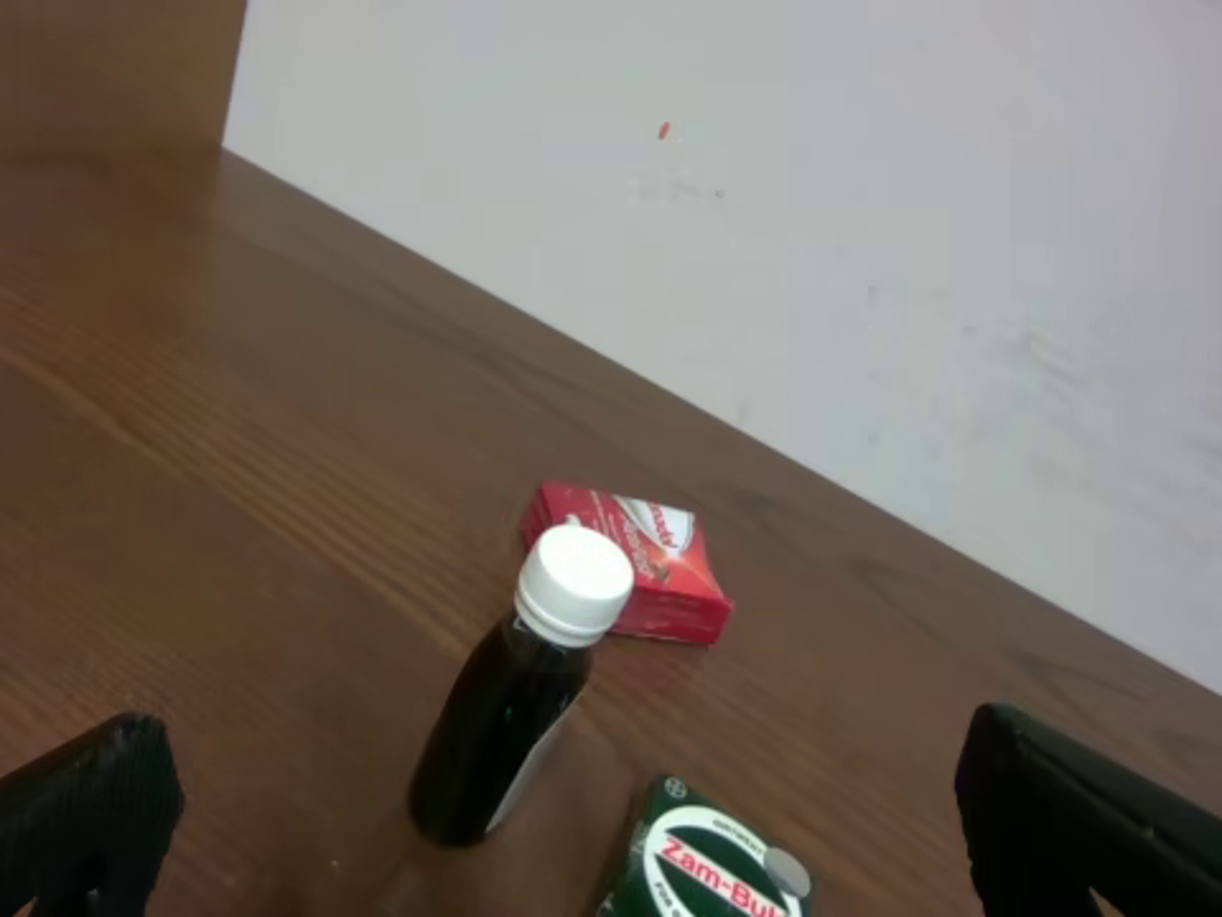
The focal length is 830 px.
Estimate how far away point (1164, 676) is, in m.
0.563
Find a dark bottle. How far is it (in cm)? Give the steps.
Pixel: (523, 678)
Endpoints: (468, 659), (563, 713)
Span in pixels = √((563 - 468)² + (713 - 659)²) = 109 px
Actual span ≈ 3.1 cm
Depth = focal length × actual span / span in pixels = 830 × 3.1 / 109 = 23.6 cm
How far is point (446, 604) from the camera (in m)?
0.359
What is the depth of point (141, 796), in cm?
8.9
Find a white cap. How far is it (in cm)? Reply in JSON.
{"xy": [574, 589], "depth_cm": 21.6}
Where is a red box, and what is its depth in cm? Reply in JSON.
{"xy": [681, 607], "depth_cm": 37.6}
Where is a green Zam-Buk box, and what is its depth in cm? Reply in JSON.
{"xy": [703, 869], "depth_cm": 26.3}
